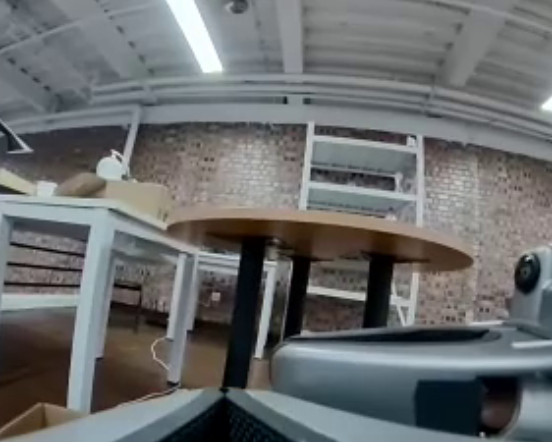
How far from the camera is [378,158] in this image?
2749 millimetres

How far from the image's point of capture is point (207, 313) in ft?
9.59

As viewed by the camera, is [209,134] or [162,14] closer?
[162,14]

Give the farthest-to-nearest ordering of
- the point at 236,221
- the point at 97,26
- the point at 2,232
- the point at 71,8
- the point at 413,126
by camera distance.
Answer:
the point at 413,126 > the point at 97,26 > the point at 71,8 > the point at 2,232 > the point at 236,221

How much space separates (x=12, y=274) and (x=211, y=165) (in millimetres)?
2492

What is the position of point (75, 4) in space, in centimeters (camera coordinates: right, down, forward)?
(-171.8, -204.7, 200.4)

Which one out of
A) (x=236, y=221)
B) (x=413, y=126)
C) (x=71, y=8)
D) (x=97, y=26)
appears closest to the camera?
(x=236, y=221)

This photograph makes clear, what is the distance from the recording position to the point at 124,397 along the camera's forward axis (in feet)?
3.33

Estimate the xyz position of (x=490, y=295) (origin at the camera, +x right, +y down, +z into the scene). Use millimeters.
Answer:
(2247, 724, 2782)

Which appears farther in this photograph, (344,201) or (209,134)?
(209,134)

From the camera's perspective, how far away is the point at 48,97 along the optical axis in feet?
11.89

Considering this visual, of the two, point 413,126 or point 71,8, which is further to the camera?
point 413,126

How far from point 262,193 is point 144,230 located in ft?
7.47

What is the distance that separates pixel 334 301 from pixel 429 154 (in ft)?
6.28

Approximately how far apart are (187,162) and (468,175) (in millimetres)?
3155

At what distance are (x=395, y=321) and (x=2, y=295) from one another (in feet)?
11.84

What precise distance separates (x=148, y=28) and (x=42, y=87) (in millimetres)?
2328

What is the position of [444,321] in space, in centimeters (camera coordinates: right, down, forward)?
(172.6, 96.8, 277.0)

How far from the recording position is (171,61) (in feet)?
10.53

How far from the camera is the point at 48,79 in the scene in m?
3.38

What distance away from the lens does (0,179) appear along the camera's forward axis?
979 millimetres

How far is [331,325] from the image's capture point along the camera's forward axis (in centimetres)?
278.7

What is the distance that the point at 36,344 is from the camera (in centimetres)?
129.3
